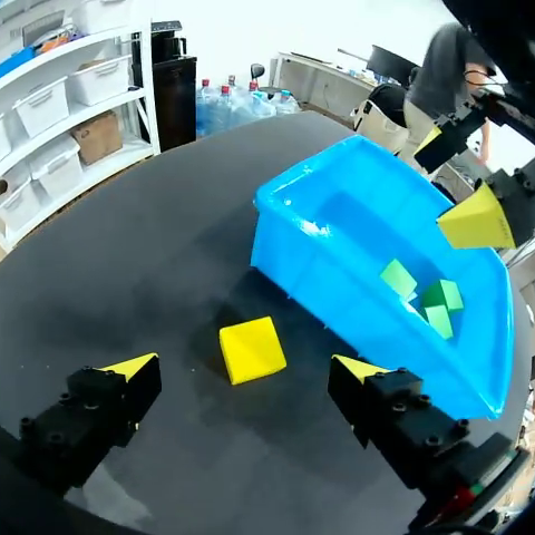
How far should the jaws open to grab the stray yellow cube seen at <251, 348>?
31 millimeters, roughly.
Tell which is farther away: the bin seen at <350, 211> or the green cube seen at <395, 273>.
The bin is deeper.
